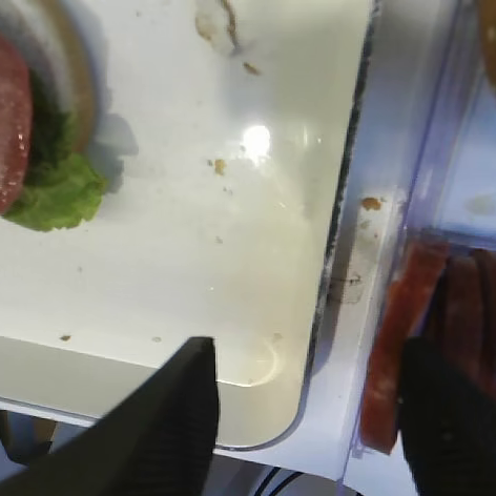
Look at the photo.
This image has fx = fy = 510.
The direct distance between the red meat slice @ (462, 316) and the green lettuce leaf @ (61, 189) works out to 12.8 cm.
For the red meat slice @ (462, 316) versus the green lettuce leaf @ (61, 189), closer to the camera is the red meat slice.
